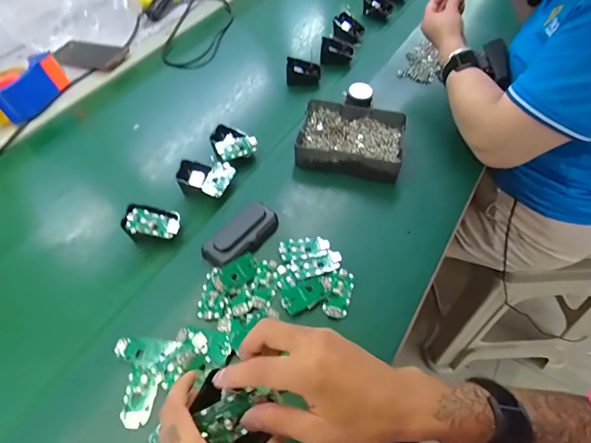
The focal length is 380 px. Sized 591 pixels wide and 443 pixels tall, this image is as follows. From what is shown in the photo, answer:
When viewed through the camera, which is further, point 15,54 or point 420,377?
point 15,54

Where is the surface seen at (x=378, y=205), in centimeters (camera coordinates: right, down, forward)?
(12.8, -2.4, 58.5)

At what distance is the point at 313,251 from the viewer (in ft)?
1.66

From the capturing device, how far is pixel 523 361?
1071mm

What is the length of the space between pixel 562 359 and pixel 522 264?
554mm

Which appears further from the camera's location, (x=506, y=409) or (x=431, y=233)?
(x=431, y=233)

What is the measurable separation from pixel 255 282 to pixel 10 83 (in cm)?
60.5

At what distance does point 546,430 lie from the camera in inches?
12.11

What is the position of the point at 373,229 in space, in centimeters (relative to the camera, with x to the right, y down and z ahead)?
(12.0, 1.2, 58.0)

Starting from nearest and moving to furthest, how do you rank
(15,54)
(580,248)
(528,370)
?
(580,248)
(15,54)
(528,370)

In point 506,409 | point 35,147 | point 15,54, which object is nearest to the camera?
point 506,409

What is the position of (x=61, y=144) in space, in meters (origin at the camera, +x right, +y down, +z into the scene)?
(-0.475, -0.157, 0.771)

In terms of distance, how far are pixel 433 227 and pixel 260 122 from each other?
0.38 m

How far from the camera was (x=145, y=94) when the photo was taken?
0.82 m

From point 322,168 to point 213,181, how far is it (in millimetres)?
165

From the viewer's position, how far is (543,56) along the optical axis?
47.3 centimetres

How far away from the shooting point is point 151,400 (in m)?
0.39

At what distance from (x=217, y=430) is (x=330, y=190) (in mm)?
372

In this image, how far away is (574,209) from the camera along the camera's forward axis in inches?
24.18

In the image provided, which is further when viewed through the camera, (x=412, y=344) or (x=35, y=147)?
(x=412, y=344)

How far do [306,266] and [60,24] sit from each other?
82.3 centimetres

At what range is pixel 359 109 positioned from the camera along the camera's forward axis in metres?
0.62

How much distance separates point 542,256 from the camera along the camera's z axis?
27.12 inches
